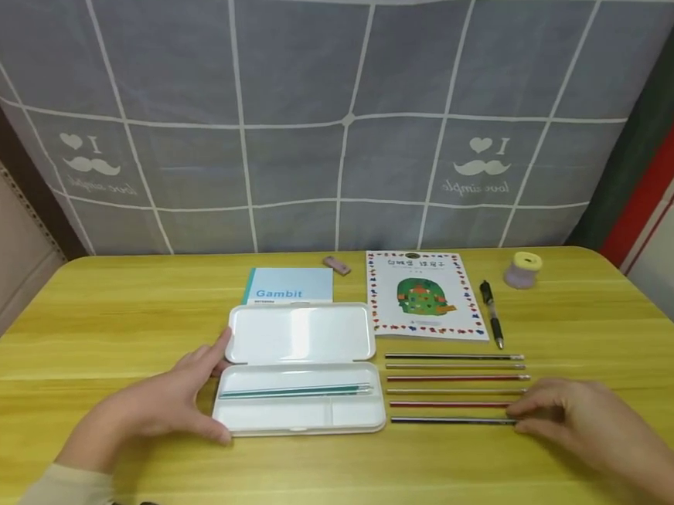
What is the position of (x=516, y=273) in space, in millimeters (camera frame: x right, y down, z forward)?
(293, 38, 603)

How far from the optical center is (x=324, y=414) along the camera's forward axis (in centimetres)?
43.2

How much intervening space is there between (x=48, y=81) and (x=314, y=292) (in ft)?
1.595

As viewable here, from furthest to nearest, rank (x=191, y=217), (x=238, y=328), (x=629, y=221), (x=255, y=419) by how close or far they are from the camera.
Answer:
(x=629, y=221) → (x=191, y=217) → (x=238, y=328) → (x=255, y=419)

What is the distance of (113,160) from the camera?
52.4cm

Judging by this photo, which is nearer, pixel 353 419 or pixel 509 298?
pixel 353 419

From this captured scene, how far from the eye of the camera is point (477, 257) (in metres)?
0.664

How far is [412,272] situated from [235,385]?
0.343 m

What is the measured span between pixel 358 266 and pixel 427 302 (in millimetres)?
137

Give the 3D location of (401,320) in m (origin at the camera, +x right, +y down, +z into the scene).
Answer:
(0.094, 0.111, 0.540)

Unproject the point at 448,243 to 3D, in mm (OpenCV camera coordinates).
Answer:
(211, -20, 694)

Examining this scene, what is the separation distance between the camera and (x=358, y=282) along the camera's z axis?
612mm

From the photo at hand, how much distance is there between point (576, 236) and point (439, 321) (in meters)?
0.422

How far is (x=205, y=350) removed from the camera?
0.460 metres

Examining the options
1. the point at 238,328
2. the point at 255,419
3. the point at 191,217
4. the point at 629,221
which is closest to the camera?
the point at 255,419

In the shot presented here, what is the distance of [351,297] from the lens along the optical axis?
1.909ft

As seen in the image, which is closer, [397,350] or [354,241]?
[397,350]

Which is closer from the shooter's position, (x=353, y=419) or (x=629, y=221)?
(x=353, y=419)

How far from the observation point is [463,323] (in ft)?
1.760

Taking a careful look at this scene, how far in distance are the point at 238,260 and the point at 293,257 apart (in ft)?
0.357

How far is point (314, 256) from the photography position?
2.235 feet

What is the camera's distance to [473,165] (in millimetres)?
593

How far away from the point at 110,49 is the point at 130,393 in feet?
1.419
